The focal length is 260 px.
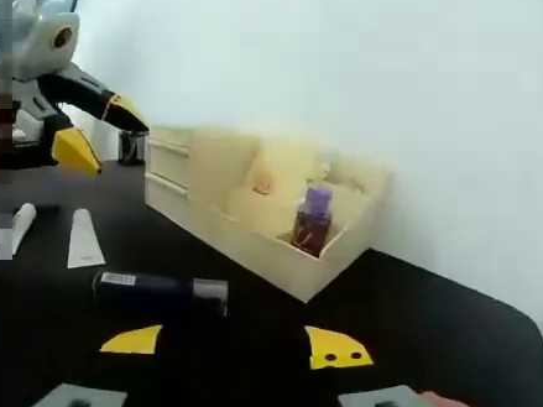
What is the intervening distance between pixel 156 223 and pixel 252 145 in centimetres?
20.1

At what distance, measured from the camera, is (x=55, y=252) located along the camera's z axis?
225mm

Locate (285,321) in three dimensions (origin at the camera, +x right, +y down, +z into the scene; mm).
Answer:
(15, 107, 223)

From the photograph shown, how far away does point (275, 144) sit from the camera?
42.3 centimetres

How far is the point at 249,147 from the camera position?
425mm

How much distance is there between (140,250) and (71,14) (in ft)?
0.919

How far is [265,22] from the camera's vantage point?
0.478 meters

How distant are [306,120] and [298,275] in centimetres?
31.4

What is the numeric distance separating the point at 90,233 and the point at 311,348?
0.999 ft

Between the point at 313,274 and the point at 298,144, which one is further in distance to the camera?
the point at 298,144

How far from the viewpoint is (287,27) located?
1.488 ft

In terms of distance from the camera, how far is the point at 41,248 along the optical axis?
0.223 metres

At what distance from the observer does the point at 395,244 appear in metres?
0.408

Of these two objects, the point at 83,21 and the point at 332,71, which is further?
the point at 83,21

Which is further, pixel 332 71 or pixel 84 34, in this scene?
pixel 84 34

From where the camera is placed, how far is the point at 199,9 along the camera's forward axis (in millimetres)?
577

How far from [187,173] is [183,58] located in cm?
48.9

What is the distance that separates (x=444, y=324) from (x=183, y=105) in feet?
2.443

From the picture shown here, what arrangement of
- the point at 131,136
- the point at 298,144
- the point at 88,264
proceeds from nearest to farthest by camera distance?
the point at 88,264 < the point at 298,144 < the point at 131,136

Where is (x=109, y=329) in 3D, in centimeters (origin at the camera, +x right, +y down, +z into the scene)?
(-12.4, 10.0, 15.9)

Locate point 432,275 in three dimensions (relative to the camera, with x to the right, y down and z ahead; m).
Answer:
(0.269, 0.114, 0.362)

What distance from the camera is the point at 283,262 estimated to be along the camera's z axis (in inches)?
10.43

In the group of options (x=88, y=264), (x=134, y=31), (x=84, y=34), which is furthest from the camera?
(x=84, y=34)
